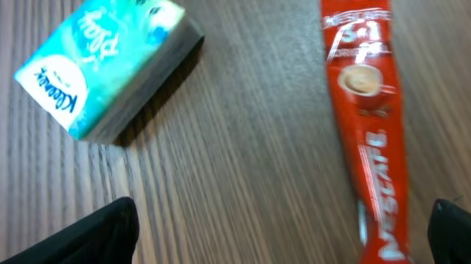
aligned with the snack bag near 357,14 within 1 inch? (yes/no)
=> no
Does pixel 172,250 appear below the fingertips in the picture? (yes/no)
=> yes
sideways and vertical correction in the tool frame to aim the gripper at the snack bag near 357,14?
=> 3.5 centimetres to the right; 4.1 centimetres up
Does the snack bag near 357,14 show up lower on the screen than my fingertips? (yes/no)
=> no
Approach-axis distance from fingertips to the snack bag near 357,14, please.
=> about 8.6 centimetres
